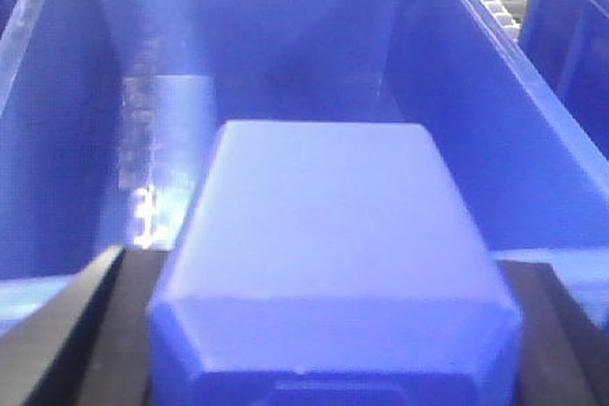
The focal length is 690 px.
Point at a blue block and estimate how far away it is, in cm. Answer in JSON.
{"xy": [330, 304], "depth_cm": 7.4}
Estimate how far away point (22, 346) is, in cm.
8.3
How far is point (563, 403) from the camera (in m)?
0.078
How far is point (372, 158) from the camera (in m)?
0.104
